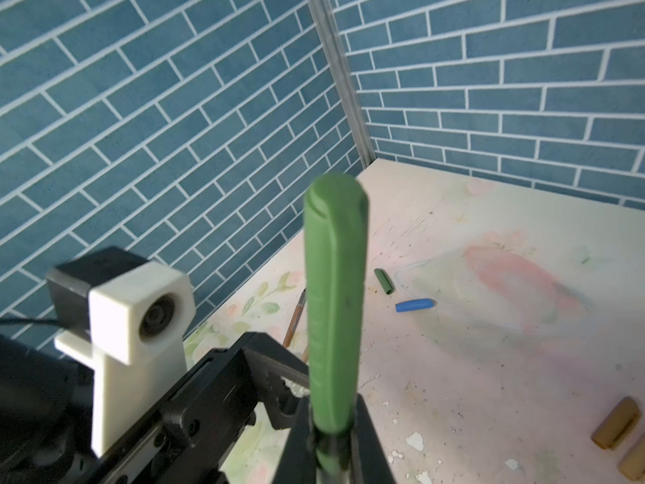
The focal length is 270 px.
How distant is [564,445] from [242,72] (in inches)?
29.22

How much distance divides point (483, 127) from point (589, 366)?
1.311 feet

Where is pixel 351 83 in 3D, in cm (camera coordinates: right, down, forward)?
(7.7, -37.6, 70.8)

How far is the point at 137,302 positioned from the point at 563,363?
43.7 centimetres

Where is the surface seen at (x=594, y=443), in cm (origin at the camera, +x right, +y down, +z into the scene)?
(28.1, 19.3, 26.4)

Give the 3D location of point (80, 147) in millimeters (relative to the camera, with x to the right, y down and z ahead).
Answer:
(-406, -147, 474)

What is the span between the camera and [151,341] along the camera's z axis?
0.10 metres

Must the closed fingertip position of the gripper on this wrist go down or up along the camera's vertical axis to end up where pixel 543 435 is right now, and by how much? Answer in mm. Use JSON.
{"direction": "down", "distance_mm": 145}

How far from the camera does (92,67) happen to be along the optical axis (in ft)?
1.49

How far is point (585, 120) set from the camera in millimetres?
395

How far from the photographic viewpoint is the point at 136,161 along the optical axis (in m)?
0.52

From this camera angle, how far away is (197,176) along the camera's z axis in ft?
1.94

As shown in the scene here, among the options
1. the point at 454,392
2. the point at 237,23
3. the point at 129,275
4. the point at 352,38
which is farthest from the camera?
the point at 352,38

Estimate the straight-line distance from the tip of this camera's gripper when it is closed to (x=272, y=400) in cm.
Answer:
8.5

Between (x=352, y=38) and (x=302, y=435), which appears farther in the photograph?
(x=352, y=38)

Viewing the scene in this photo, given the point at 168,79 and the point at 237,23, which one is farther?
the point at 237,23

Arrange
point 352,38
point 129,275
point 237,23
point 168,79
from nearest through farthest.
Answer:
point 129,275 < point 168,79 < point 237,23 < point 352,38

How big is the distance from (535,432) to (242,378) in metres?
0.34

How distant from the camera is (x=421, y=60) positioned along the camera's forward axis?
53.3 cm

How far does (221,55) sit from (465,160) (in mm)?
539

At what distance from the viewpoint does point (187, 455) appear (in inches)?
4.71

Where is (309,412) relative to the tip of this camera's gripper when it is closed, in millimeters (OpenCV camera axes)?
(-5, -5, -10)

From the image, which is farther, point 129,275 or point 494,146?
point 494,146

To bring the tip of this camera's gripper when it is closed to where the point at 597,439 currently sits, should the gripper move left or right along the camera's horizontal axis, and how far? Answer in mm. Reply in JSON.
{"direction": "right", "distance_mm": 278}

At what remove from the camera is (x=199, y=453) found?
0.410 ft

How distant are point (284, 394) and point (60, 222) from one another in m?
0.55

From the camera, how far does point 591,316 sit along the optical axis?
33.7 cm
